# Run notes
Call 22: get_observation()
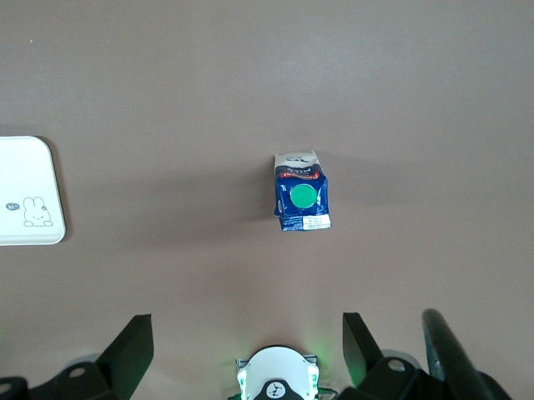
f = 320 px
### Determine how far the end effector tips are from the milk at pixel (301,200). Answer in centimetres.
28.0 centimeters.

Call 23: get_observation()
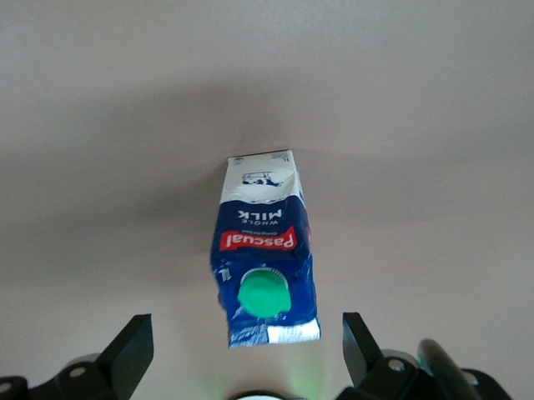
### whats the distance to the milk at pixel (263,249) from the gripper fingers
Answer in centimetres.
7.1 centimeters.

